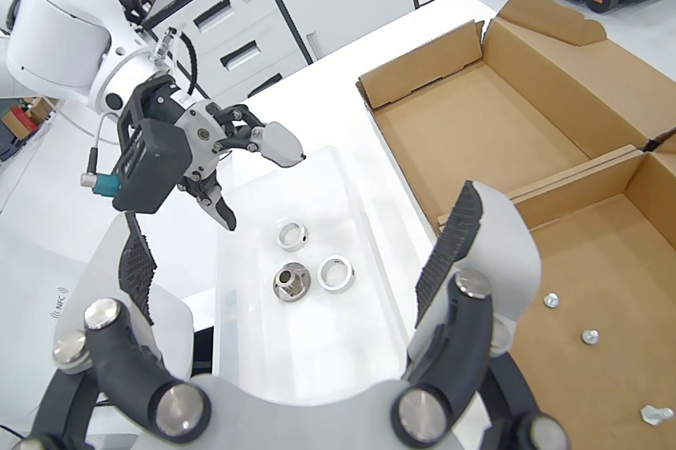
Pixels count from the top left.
will need to grip the hub, how wide is it
0.055 metres
How far is the hub from where the picture was taken?
0.433 metres
